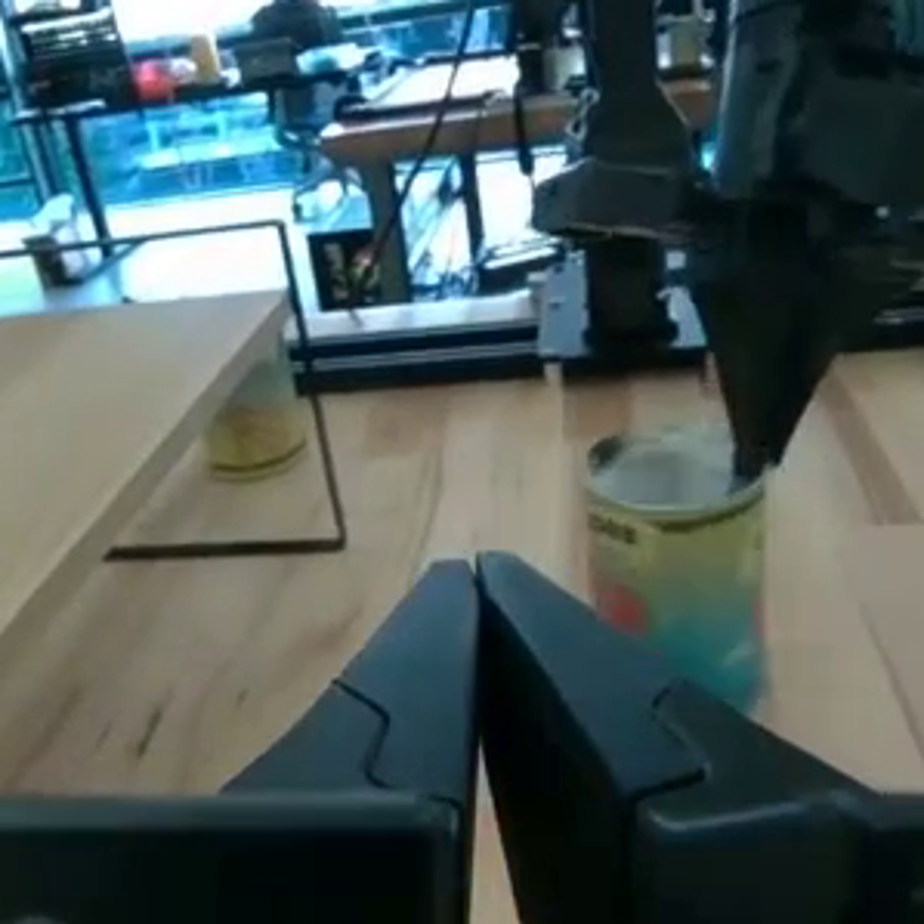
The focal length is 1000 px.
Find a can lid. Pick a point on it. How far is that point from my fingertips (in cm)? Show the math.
Where the fingertips would meet: pixel (467, 599), depth: about 11.0 cm
Can lid: pixel (662, 471), depth: about 37.6 cm
Ahead = object depth - fingertip depth = 37.6 - 11.0 = 26.6 cm
Right of the fingertips: about 9.8 cm
Down from the fingertips: about -0.1 cm
Total distance = sqrt(ahead^2 + right^2 + down^2) = sqrt(26.6^2 + 9.8^2 + (-0.1)^2) = 28.3 cm
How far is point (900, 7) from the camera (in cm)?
32.8
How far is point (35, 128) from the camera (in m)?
3.841
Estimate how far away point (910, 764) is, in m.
0.348
